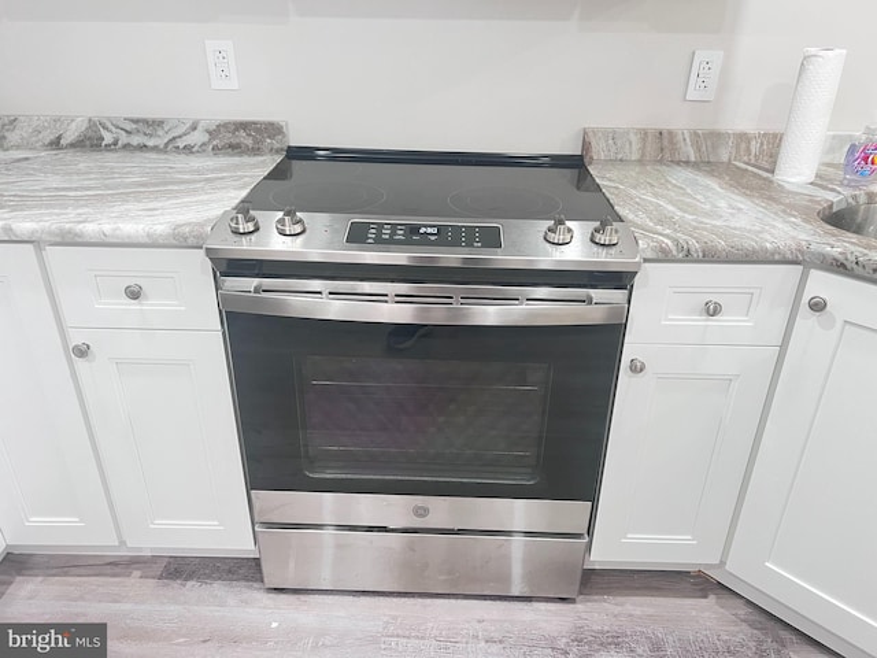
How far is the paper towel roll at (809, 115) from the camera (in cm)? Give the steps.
Edge pixels: (826, 47), (793, 183)
True size ~ 31.2 cm
Apparent size = sqrt((826 - 793)**2 + (183 - 47)**2) = 140 px
Focal length ~ 620 px
Depth = focal length * true size / apparent size = 620 * 31.2 / 140 = 138.2 cm
